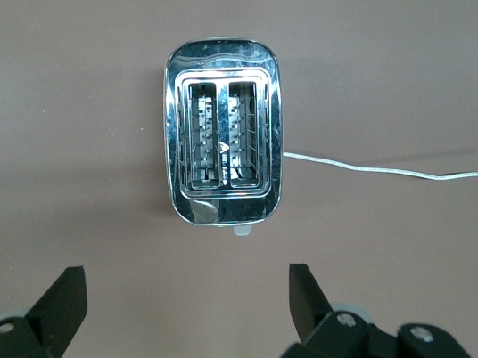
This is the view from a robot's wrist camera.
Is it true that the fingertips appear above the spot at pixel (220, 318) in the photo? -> yep
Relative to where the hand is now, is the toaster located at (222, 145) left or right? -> right
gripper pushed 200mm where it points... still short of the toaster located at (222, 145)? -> yep
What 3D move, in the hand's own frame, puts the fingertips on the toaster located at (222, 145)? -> right by 29mm, up by 26mm, forward by 294mm
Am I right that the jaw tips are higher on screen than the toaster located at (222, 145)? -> nope
